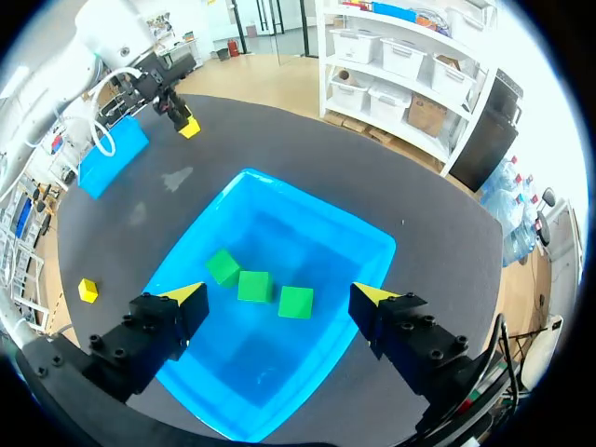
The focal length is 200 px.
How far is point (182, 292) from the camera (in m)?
0.086
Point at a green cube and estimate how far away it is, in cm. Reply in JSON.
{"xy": [296, 298], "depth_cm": 16.9}
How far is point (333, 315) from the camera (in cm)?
18.5
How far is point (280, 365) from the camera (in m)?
0.163
